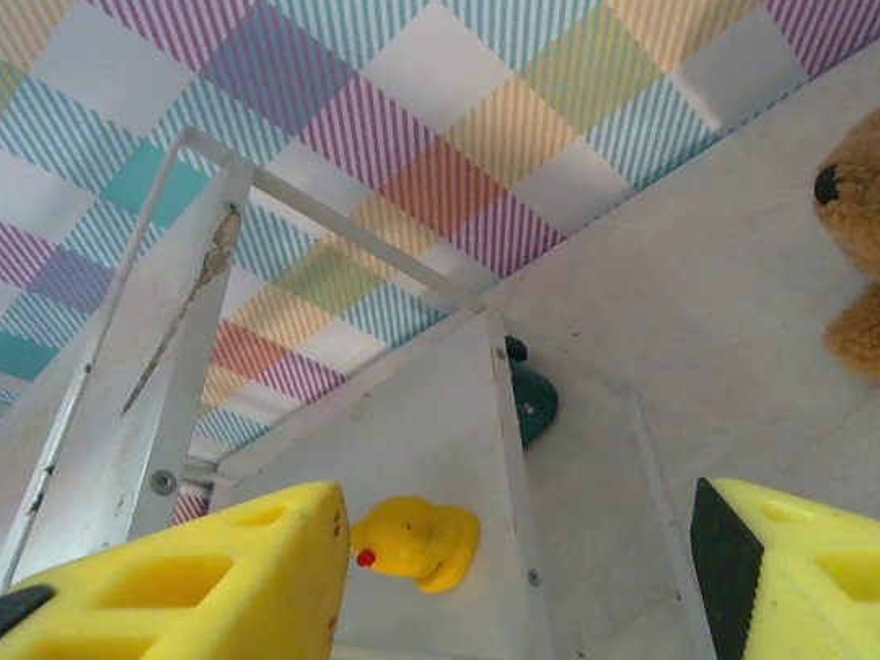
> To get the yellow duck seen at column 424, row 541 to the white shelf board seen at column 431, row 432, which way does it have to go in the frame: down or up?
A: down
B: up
B: up
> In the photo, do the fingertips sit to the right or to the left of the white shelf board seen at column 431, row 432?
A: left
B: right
B: right
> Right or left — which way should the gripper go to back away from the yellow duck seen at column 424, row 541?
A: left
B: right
B: right
